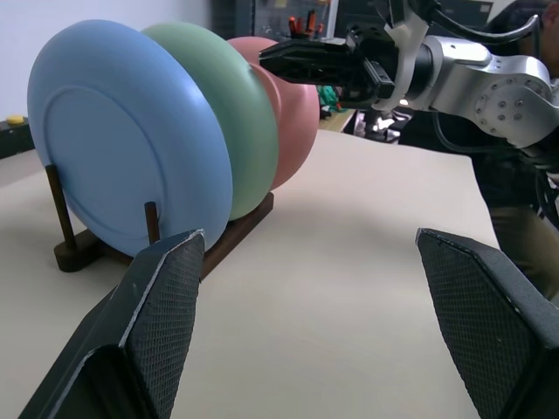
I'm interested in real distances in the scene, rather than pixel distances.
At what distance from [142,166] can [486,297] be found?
0.205m

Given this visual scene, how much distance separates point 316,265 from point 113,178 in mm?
186

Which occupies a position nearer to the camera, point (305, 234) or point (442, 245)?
point (442, 245)

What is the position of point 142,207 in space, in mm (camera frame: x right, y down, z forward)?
(-96, -4, 241)

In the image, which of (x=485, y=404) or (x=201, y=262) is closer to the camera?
(x=485, y=404)

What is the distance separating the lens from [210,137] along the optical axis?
21.3 cm

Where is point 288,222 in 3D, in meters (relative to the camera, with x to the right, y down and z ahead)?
(0.008, 0.011, 0.384)

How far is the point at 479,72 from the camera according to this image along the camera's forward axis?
287mm

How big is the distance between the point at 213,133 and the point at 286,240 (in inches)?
6.54

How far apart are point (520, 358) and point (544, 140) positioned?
31.1 cm

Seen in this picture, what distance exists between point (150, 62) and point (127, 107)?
3.0 centimetres

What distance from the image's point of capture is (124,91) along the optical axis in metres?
0.201

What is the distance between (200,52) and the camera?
25.1 cm

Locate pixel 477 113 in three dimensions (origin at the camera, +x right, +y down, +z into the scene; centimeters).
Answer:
(17.4, -8.8, 30.7)

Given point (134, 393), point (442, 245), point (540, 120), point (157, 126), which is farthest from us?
point (540, 120)

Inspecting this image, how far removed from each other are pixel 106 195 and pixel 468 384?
0.251 meters

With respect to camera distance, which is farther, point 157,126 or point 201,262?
point 157,126

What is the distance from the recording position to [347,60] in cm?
28.1

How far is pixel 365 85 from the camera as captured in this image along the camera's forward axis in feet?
0.928

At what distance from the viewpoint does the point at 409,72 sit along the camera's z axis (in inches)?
11.14

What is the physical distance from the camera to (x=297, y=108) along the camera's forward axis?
311 mm

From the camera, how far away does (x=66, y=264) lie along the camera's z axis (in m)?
0.286

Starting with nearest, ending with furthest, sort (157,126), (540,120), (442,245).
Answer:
1. (442,245)
2. (157,126)
3. (540,120)
